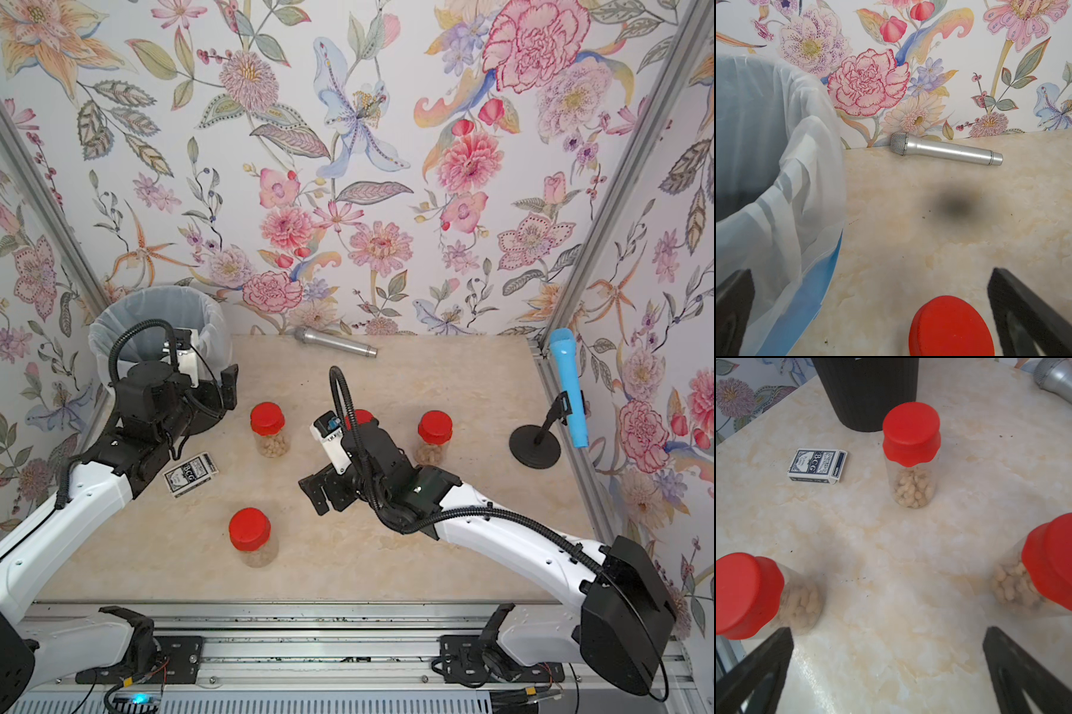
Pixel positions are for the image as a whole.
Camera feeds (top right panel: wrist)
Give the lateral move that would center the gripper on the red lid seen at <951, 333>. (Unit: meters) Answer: right 0.069
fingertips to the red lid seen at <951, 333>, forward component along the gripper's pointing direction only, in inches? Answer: 2.3
